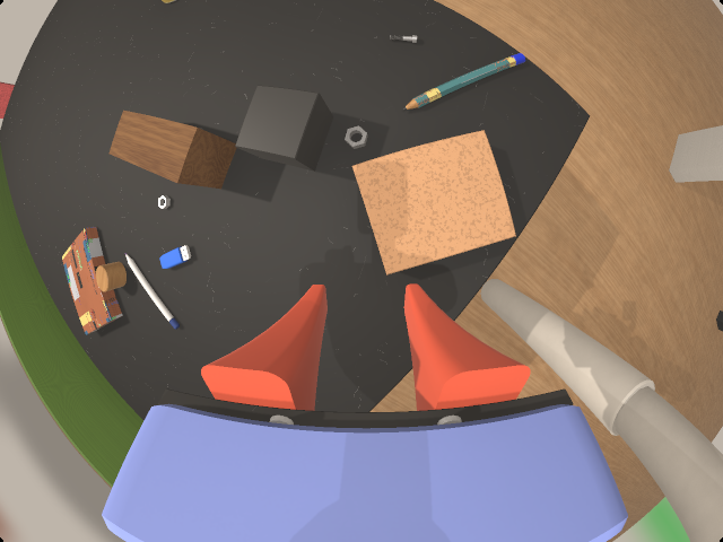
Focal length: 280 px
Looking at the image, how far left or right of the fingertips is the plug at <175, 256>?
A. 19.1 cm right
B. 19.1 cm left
B.
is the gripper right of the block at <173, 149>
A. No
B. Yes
B.
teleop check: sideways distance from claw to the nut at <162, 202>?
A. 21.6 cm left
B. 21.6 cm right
A.
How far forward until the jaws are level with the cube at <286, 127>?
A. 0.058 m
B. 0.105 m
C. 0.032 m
B.
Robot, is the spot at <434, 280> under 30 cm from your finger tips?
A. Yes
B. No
A.
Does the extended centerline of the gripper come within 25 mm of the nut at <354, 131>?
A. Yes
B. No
B.
